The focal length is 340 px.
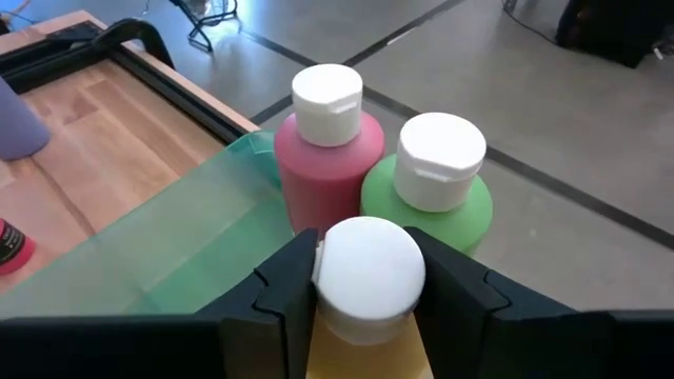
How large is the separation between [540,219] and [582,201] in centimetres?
21.5

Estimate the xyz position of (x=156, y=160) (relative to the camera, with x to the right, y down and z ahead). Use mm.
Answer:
(-175, -24, 334)

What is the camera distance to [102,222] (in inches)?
11.34

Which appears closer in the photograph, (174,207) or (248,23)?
(174,207)

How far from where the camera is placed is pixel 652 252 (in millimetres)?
1195

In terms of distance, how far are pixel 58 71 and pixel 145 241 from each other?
0.349m

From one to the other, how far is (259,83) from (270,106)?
22.4 cm

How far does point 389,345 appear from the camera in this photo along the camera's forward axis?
95 millimetres

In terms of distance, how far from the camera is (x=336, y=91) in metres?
0.126

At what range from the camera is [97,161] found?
1.096 ft

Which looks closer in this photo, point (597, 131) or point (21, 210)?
point (21, 210)

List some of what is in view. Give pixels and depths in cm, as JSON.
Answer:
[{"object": "green bottle", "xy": [437, 195], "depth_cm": 10.8}, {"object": "green tray", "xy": [158, 253], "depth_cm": 23.8}, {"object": "pink bottle", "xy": [329, 158], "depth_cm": 13.8}]

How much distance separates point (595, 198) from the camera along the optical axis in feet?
4.436

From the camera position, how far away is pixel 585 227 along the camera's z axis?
49.79 inches

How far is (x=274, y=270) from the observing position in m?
0.075

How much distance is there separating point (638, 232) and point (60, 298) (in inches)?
65.42

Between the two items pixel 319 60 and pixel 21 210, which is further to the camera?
pixel 319 60

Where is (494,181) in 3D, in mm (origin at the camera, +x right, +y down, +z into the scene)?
(664, -17, 1420)
